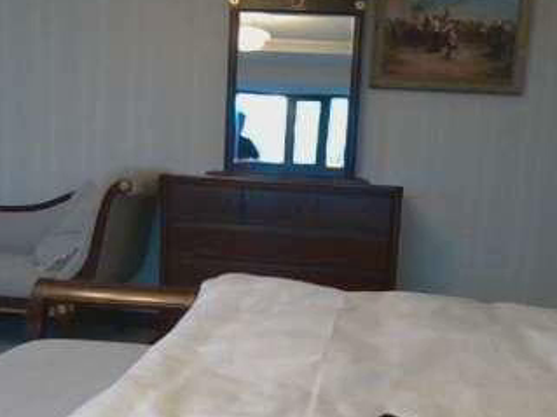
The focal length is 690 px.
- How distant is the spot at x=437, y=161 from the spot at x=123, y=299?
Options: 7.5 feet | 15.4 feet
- 7.5 feet
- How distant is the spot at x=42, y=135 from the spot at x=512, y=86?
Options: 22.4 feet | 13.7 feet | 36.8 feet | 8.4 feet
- 8.4 feet
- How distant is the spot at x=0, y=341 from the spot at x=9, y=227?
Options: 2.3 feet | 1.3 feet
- 2.3 feet
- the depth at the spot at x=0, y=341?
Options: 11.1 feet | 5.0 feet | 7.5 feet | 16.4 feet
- 11.1 feet
